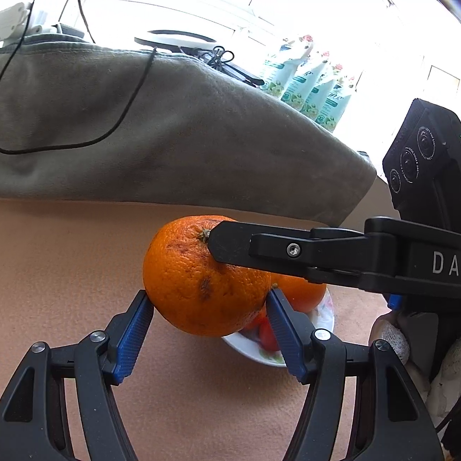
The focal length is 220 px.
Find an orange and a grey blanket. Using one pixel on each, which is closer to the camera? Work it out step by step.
Orange: at (205, 296), depth ≈ 9.4 cm
Grey blanket: at (199, 136), depth ≈ 21.6 cm
Compare the depths: 9.4 < 21.6
Answer: orange
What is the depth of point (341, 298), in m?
0.287
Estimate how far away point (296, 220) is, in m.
0.398
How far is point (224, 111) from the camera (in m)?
0.206
